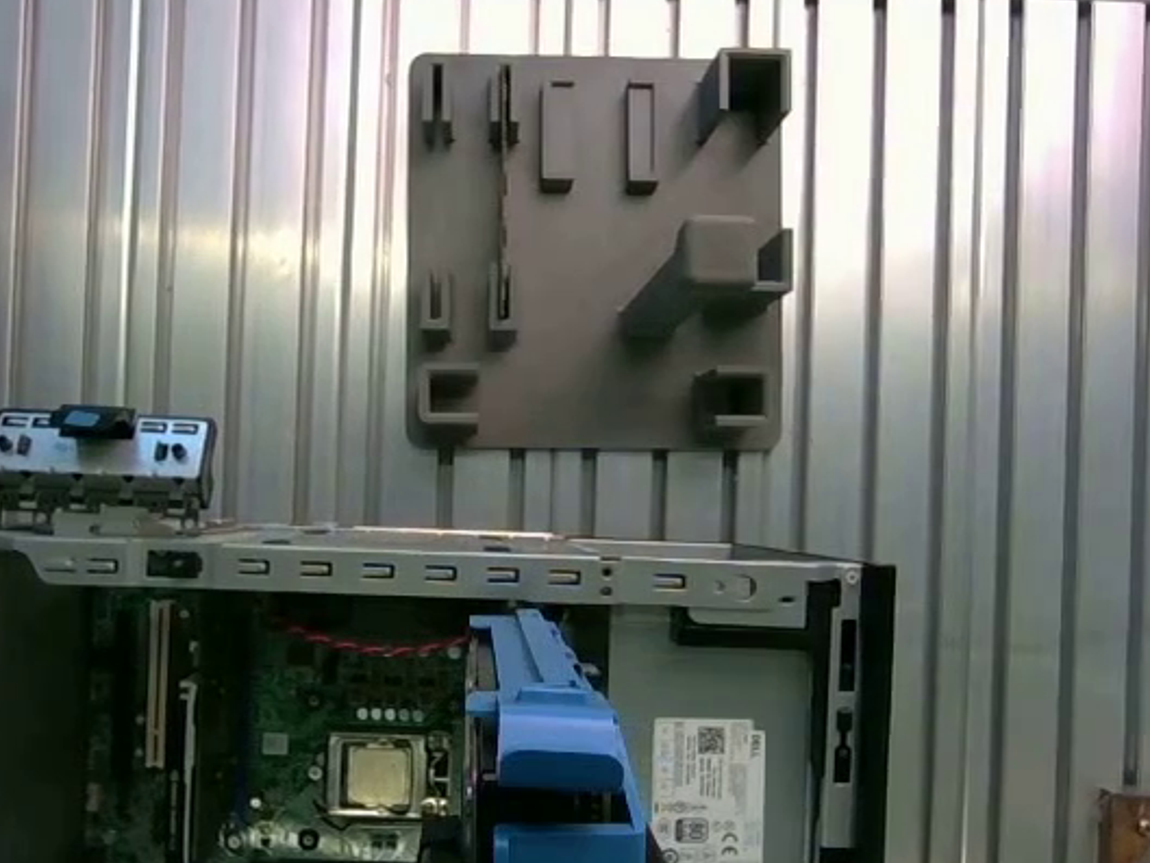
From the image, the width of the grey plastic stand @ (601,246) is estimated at 20.0 centimeters.
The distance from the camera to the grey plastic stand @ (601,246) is 47.3 centimeters.
